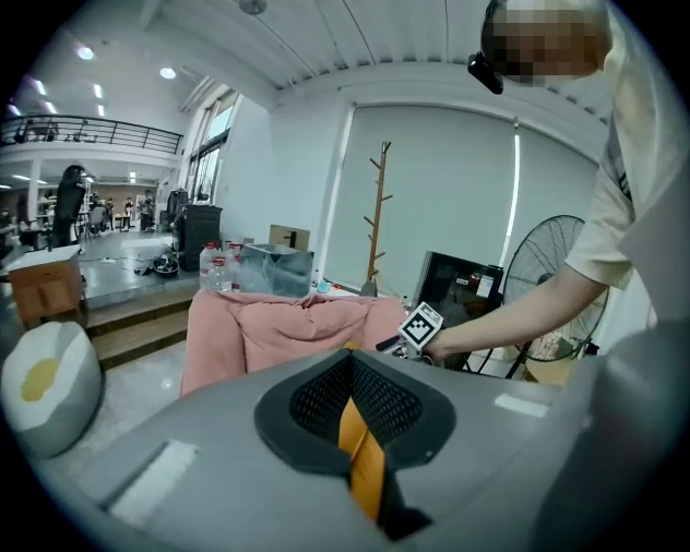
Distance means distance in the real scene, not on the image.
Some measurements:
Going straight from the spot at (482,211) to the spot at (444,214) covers 1 ft.
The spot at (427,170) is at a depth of 4 ft.
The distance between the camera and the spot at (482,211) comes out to 4 ft.
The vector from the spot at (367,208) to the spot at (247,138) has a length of 7 ft.
